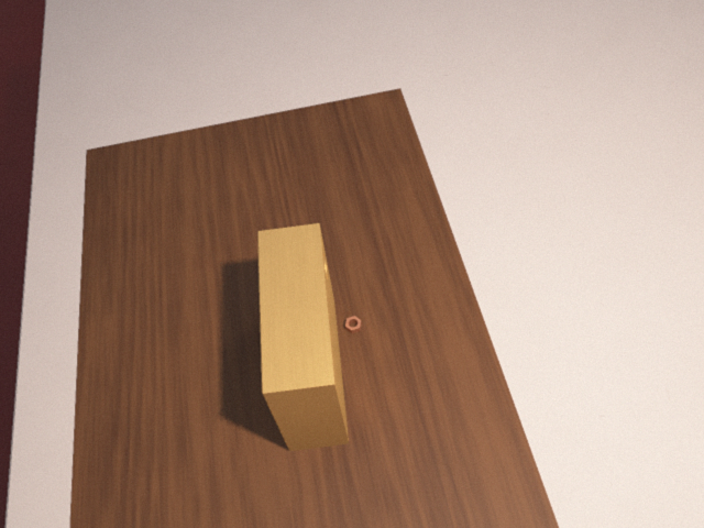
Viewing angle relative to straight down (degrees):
34°
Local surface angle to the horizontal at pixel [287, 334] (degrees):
0°
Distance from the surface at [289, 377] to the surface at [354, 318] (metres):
0.116 m
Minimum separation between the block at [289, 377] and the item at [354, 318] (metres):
0.006 m
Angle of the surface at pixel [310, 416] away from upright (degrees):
0°
